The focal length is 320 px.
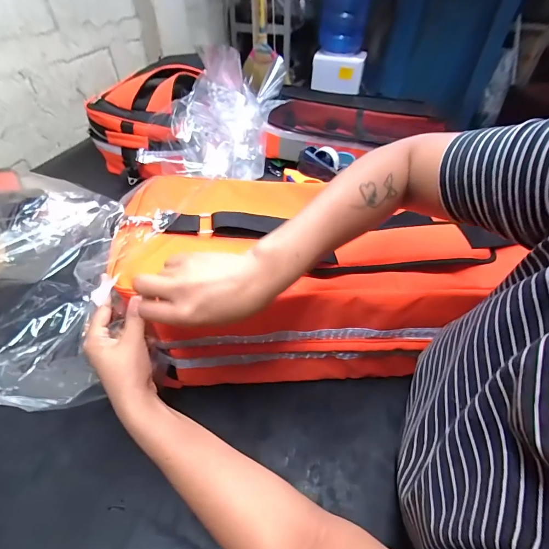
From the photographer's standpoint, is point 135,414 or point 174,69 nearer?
point 135,414

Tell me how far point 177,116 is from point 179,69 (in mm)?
209

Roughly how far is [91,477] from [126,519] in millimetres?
71

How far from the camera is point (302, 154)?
0.953 meters

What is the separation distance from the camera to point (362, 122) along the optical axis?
1.148 m

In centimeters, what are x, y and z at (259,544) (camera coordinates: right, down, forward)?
(-1.2, 21.5, 25.1)

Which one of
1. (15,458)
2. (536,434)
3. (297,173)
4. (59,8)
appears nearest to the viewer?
(536,434)

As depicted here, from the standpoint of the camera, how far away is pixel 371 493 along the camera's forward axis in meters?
0.421

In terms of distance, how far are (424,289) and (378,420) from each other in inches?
8.93

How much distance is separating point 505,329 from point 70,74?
1508 mm

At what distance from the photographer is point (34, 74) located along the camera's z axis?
3.346 ft

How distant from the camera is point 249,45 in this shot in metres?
2.208

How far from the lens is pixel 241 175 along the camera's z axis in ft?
3.461

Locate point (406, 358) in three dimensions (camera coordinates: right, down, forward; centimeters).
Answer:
(20.7, 13.2, 49.4)

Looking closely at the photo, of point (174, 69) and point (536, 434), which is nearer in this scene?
point (536, 434)

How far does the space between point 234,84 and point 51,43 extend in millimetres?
673

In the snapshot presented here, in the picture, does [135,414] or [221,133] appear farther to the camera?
[221,133]

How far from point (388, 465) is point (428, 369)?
0.222m

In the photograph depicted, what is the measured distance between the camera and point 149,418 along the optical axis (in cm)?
29.2

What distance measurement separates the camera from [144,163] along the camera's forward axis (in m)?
0.925

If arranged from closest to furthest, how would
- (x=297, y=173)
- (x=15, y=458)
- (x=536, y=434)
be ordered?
(x=536, y=434) < (x=15, y=458) < (x=297, y=173)

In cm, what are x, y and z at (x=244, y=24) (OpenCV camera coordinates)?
(-19.8, -165.8, 208.9)

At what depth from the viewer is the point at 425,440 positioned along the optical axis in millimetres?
265
